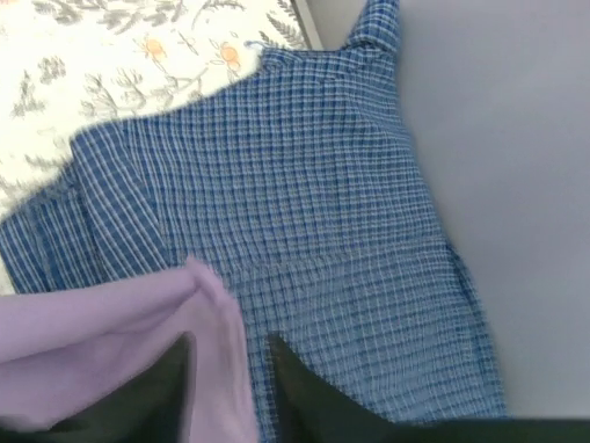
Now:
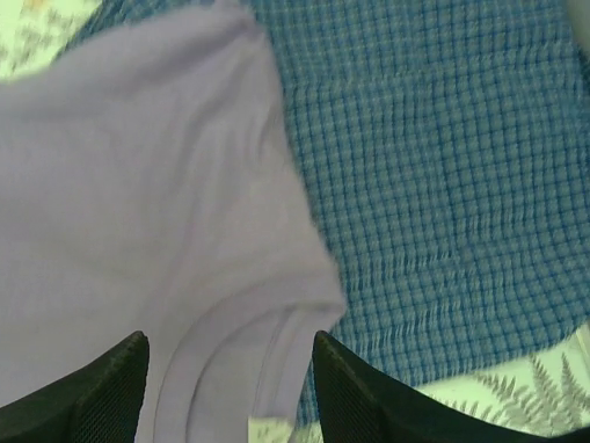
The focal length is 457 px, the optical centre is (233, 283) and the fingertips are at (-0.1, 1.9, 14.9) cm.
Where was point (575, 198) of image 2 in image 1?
[452, 359]
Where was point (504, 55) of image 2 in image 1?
[398, 244]
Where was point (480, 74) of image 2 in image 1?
[381, 260]
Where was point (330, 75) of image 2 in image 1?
[267, 259]
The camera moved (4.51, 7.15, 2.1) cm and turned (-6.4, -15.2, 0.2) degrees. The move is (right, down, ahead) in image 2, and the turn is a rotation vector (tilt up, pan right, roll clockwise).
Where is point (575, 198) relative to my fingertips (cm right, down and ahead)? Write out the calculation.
In image 1: (452, 359)
Lens distortion: small
Without the rotation = (452, 359) rotated by (6.4, 15.2, -0.2) degrees = (623, 315)
Disparity in y = 315 - 198 = 117 px
Pixels from centre = 315 - 283 = 32 px
Depth = (focal length * move down - pixels from centre * move ahead) / disparity = (457 * 7.15 - 32 * 2.1) / 117 = (3267.55 - 67.2) / 117 = 3200.35 / 117 = 27.4 cm
Right of the camera: about 20.8 cm
Down from the camera: about -5.2 cm
From the fingertips = (right, down, depth) - fingertips = (20.8, -5.2, 27.4) - (-0.1, 1.9, 14.9) = (20.9, -7.1, 12.5) cm
Between the fingers? no
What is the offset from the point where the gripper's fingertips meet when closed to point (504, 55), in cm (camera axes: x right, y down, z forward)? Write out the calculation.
In image 1: (398, 244)
Lens distortion: small
Without the rotation = (398, 244) rotated by (6.4, 15.2, -0.2) degrees = (558, 181)
Disparity in y = 181 - 55 = 126 px
Pixels from centre = 181 - 283 = -102 px
Depth = (focal length * move down - pixels from centre * move ahead) / disparity = (457 * 7.15 - (-102) * 2.1) / 126 = (3267.55 - (-214.2)) / 126 = 3481.75 / 126 = 27.6 cm
Right of the camera: about 16.6 cm
Down from the camera: about -14.0 cm
From the fingertips = (right, down, depth) - fingertips = (16.6, -14.0, 27.6) - (-0.1, 1.9, 14.9) = (16.7, -15.9, 12.7) cm
Between the fingers? no
